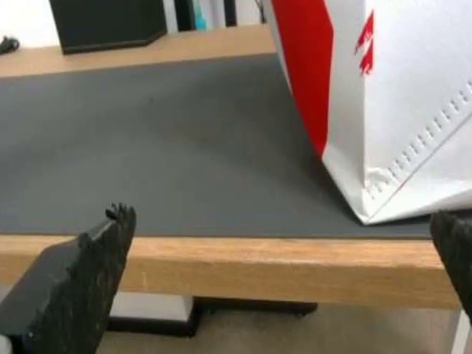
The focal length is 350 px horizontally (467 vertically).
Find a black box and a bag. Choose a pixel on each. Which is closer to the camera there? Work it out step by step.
Black box: pixel (119, 14), depth ≈ 71.7 cm
Bag: pixel (444, 75), depth ≈ 19.4 cm
Comparison: 19.4 < 71.7
Closer: bag
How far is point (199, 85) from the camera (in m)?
0.477
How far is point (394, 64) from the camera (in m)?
0.195
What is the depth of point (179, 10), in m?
0.948
